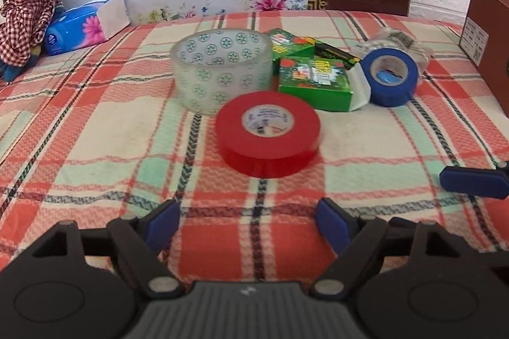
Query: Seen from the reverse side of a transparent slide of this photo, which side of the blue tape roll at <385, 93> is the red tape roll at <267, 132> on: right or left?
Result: right
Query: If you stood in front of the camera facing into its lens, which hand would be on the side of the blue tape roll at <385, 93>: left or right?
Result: left
